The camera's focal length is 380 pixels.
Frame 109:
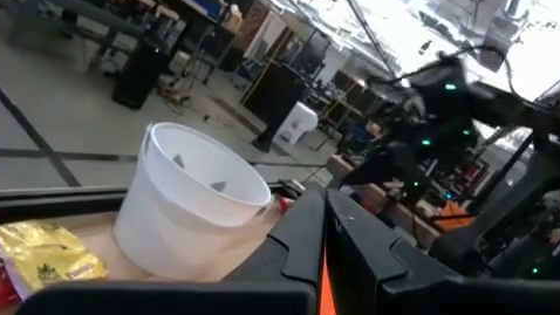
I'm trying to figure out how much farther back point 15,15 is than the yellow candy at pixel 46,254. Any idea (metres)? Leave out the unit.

2.87

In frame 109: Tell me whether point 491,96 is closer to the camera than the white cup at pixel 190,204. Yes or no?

no

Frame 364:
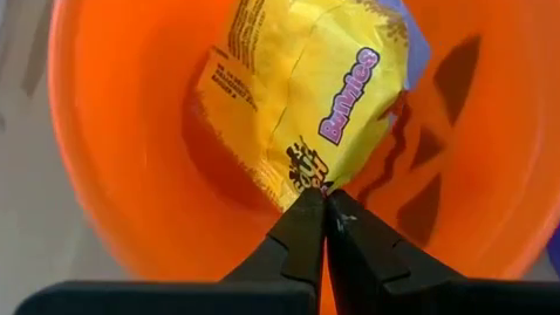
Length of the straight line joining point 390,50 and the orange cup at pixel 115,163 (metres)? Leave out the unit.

0.09

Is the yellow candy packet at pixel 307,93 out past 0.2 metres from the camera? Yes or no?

no

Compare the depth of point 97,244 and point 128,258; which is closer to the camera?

point 128,258

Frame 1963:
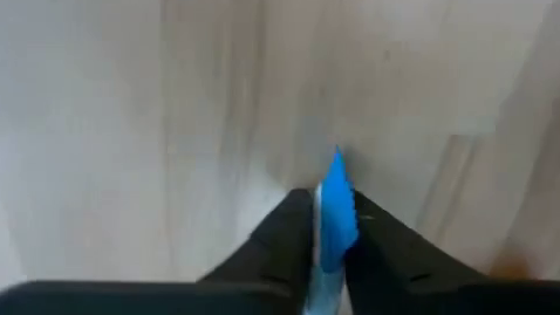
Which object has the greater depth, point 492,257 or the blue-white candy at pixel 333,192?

point 492,257

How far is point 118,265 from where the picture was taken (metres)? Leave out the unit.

0.13

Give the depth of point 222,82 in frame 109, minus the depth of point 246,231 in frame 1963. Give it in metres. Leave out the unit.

5.12

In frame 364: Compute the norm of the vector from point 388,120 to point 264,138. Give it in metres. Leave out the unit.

0.04

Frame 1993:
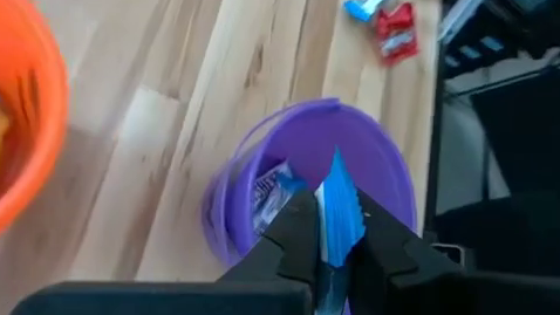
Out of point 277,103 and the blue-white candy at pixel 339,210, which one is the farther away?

point 277,103

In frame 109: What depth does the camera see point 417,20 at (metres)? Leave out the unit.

4.62

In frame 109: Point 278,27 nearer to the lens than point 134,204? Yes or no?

no

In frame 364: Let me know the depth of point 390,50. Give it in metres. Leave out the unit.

0.09

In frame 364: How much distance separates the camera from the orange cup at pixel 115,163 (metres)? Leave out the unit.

0.12

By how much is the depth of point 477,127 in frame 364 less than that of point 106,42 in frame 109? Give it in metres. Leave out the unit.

3.78

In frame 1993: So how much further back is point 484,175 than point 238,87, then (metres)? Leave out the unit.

1.60

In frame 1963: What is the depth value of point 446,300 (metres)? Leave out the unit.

0.05

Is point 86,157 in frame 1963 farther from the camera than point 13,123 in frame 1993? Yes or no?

no

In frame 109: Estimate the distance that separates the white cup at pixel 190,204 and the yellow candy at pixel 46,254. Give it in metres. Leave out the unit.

0.12

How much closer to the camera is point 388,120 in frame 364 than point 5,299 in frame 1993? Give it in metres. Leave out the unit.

0.15

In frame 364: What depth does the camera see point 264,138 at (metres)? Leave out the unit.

0.12

